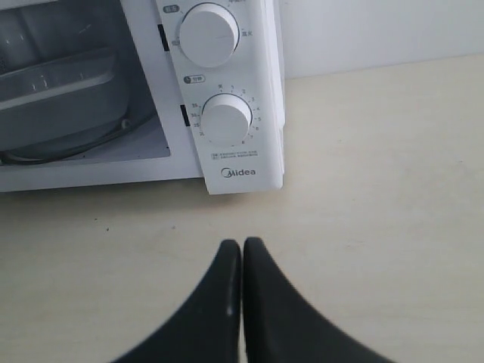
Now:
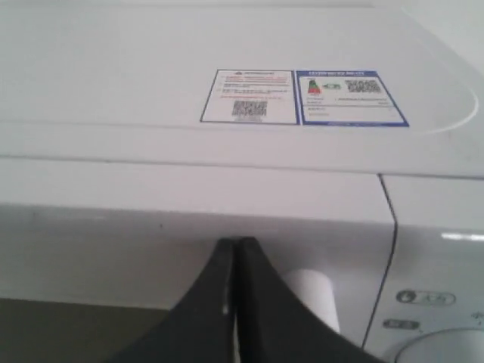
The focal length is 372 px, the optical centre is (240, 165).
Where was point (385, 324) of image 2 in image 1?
[164, 10]
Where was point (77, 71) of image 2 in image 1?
out of view
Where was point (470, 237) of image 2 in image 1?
out of view
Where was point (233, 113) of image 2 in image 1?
out of view
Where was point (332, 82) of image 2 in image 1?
out of view
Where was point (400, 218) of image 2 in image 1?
out of view
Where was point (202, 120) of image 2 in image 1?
out of view
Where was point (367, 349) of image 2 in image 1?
[166, 31]
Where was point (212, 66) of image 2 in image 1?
out of view
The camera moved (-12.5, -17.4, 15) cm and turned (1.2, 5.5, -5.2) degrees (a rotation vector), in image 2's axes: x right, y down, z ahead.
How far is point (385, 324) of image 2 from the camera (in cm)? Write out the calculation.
In image 1: (164, 10)
Lens distortion: small
Without the rotation = (164, 10) rotated by (-1.2, -5.5, 5.2) degrees = (141, 8)
Parallax in y = 8 − 324 = -316 px
Pixels from centre = 8 − 165 = -157 px
Depth = (focal length × move down − pixels from centre × move ahead) ÷ parallax = (372 × (-17.4) − (-157) × 15) ÷ (-316) = (-6472.8 − (-2355)) ÷ (-316) = -4117.8 ÷ (-316) = 13.0 cm
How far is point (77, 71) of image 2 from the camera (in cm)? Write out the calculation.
In image 1: out of view, so can't triangulate
Estimated depth ≈ 20.8 cm
